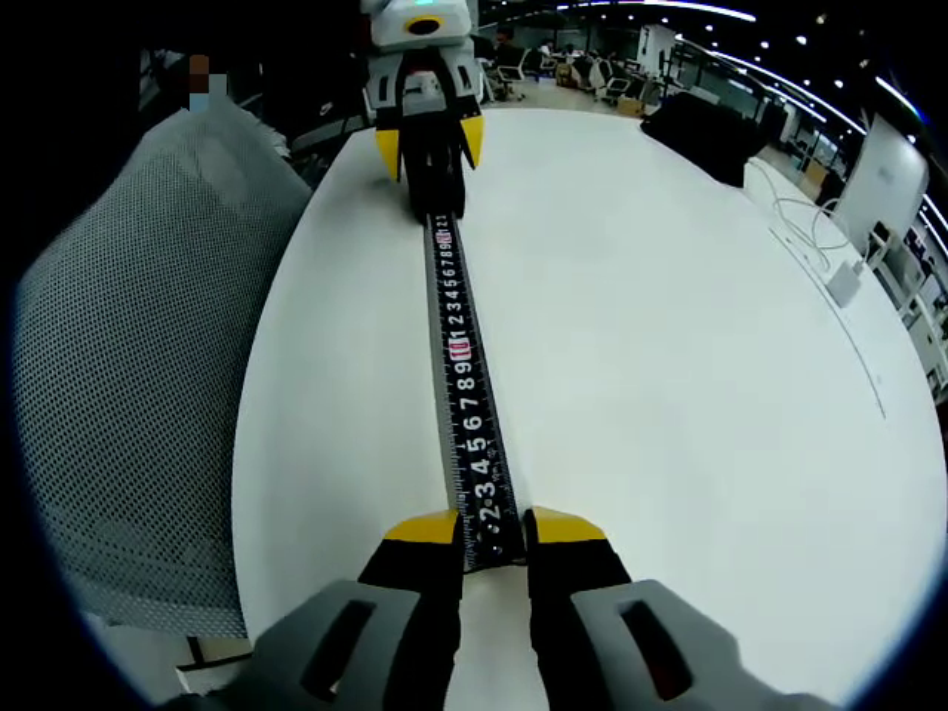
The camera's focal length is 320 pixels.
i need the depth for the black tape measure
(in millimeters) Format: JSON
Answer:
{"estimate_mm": 133}
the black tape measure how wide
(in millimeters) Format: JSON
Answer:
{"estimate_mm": 24}
